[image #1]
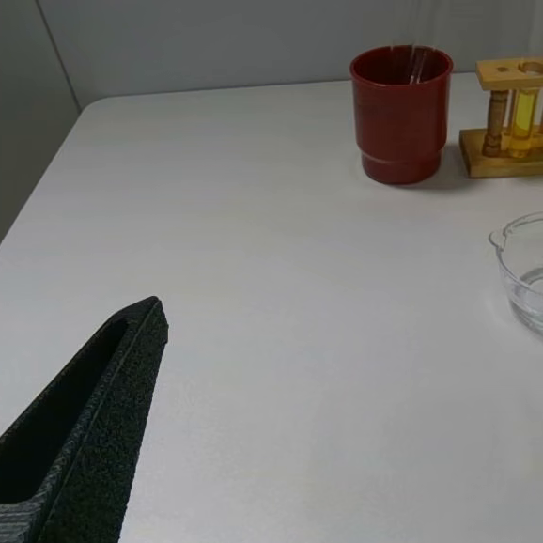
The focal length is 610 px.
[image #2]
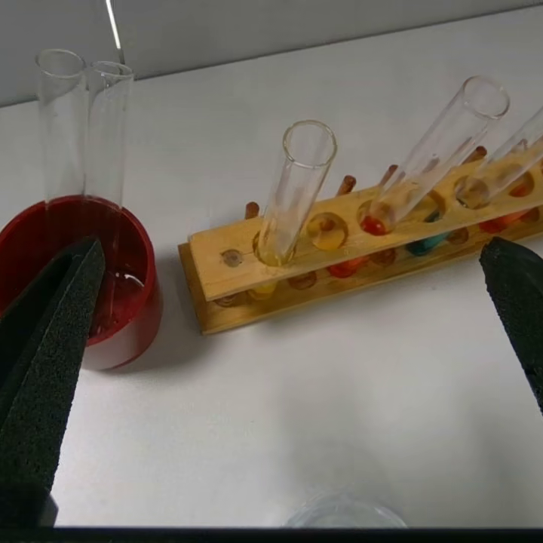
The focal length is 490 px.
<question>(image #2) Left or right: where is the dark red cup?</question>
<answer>Left</answer>
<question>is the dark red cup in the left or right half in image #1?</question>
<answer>Right</answer>
